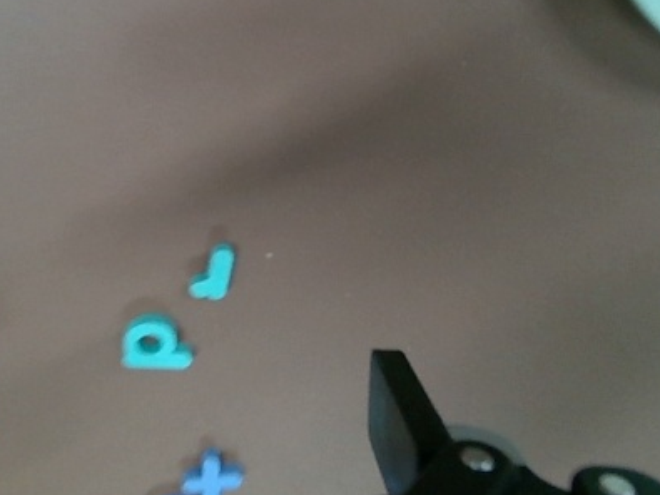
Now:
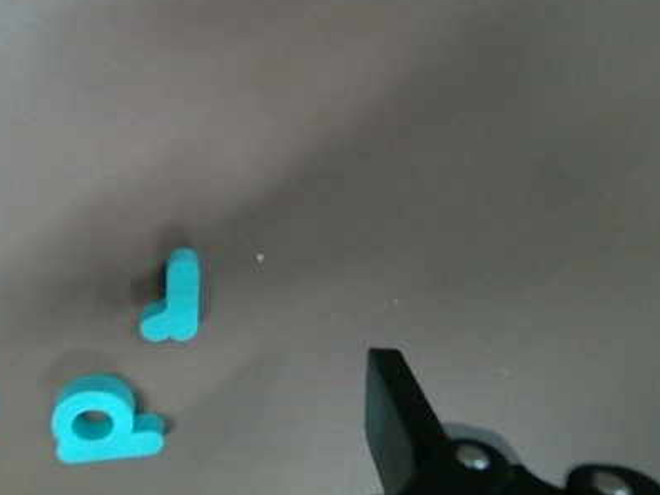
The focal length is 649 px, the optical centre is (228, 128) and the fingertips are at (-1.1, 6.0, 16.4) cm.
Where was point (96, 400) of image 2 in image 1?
[153, 329]
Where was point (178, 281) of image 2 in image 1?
[217, 263]
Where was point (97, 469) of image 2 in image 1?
[145, 374]
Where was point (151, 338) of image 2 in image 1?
[194, 296]
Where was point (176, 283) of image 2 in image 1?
[215, 264]
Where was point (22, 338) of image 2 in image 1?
[108, 279]
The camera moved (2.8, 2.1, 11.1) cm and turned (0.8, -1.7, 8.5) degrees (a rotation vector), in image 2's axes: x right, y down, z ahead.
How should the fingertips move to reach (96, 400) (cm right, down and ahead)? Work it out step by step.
Same point in image 1: (153, 329)
Lens distortion: small
Corrected for the turn = (153, 329) rotated by (-0.8, 1.7, -8.5) degrees = (203, 346)
Shift in x = 203 - 96 = 107 px
Pixels from centre = 203 - 228 = -25 px
Depth = (focal length * move right - pixels from centre * move ahead) / shift = (649 * 2.8 - (-25) * 11.1) / 107 = (1817.2 - (-277.5)) / 107 = 2094.7 / 107 = 19.6 cm
Right of the camera = (x - centre x) * depth / focal length = (96 - 228) * 19.6 / 649 = -4.0 cm
Down from the camera = (y - centre y) * depth / focal length = (400 - 128) * 19.6 / 649 = 8.2 cm
From the fingertips = (right, down, depth) - fingertips = (-4.0, 8.2, 19.6) - (-1.1, 6.0, 16.4) = (-2.9, 2.2, 3.2) cm
Between the fingers? no
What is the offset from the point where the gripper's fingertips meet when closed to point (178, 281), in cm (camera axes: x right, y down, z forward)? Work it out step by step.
Same point in image 1: (217, 263)
Lens distortion: small
Corrected for the turn = (217, 263) rotated by (-0.8, 1.7, -8.5) degrees = (257, 271)
Shift in x = 257 - 178 = 79 px
Pixels from centre = 257 - 228 = 29 px
Depth = (focal length * move right - pixels from centre * move ahead) / shift = (649 * 2.8 - 29 * 11.1) / 79 = (1817.2 - 321.9) / 79 = 1495.3 / 79 = 18.9 cm
Right of the camera = (x - centre x) * depth / focal length = (178 - 228) * 18.9 / 649 = -1.5 cm
Down from the camera = (y - centre y) * depth / focal length = (281 - 128) * 18.9 / 649 = 4.5 cm
From the fingertips = (right, down, depth) - fingertips = (-1.5, 4.5, 18.9) - (-1.1, 6.0, 16.4) = (-0.4, -1.5, 2.5) cm
Between the fingers? no
